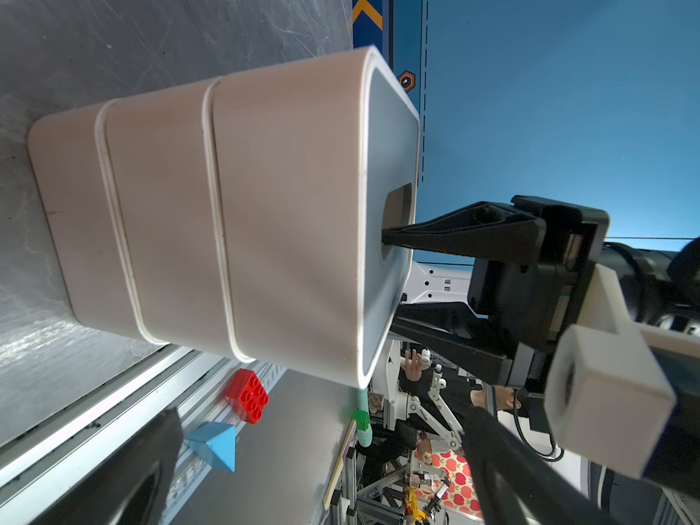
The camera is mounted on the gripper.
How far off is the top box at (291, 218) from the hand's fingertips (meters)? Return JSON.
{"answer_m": 0.067}

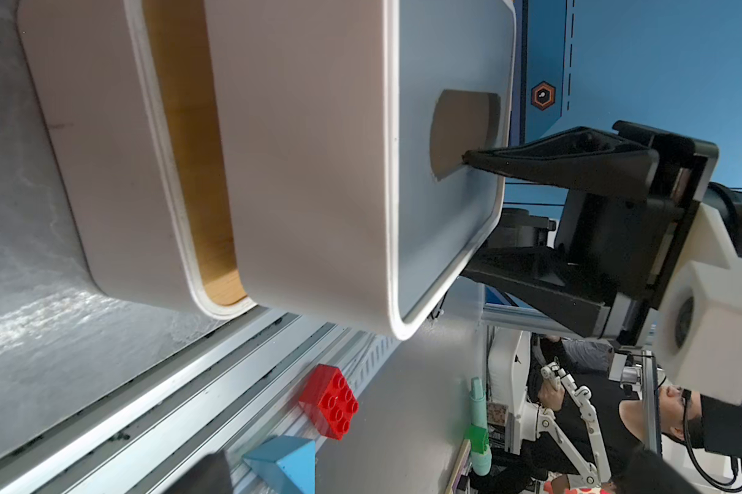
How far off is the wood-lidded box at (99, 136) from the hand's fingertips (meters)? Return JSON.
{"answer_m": 0.152}

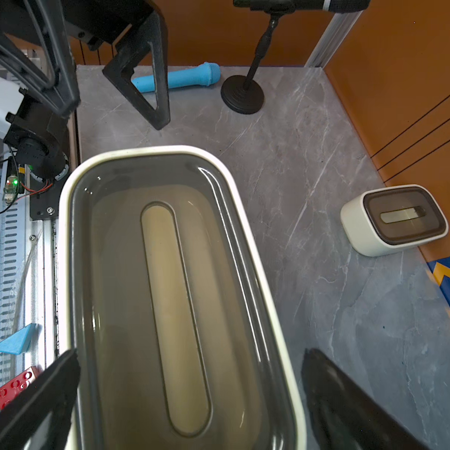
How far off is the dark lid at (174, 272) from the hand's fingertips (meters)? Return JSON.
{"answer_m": 0.062}

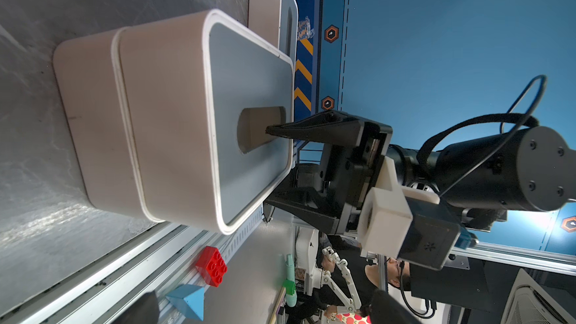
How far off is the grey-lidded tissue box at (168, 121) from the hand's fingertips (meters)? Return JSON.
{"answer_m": 0.102}

